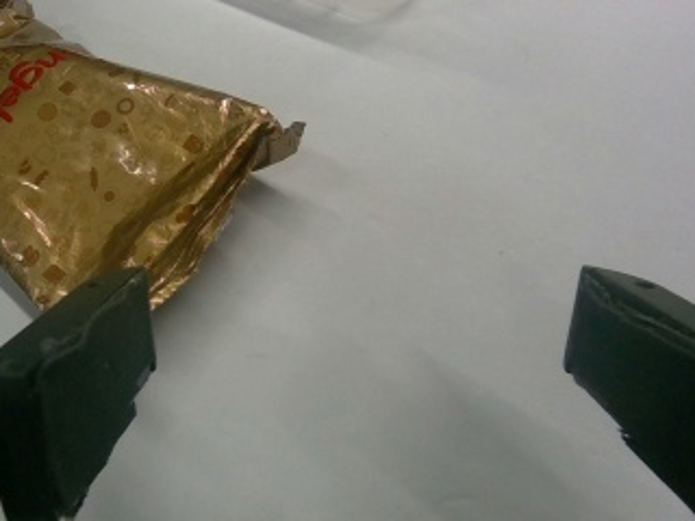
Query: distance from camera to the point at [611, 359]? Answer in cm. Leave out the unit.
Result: 8.3
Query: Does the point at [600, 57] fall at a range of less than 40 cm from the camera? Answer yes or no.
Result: Yes
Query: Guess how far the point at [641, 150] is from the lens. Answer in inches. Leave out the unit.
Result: 7.3
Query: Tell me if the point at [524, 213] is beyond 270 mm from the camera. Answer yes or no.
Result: No
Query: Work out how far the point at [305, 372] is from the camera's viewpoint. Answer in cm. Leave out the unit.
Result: 13.8
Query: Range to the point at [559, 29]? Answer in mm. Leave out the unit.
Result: 225
